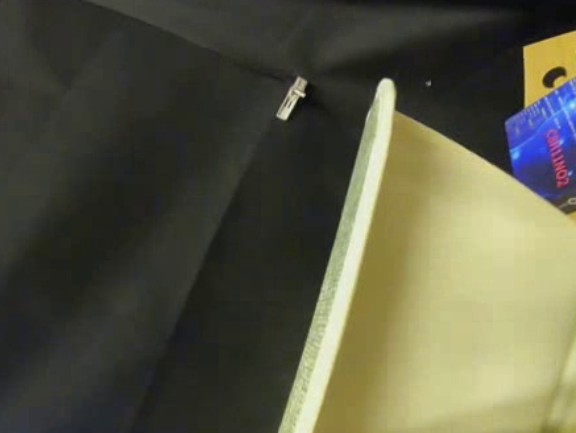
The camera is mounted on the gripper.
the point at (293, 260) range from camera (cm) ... 80.3
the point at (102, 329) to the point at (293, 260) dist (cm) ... 37.2
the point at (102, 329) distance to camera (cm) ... 64.2
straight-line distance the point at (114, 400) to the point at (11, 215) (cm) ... 39.9
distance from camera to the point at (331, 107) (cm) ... 89.9
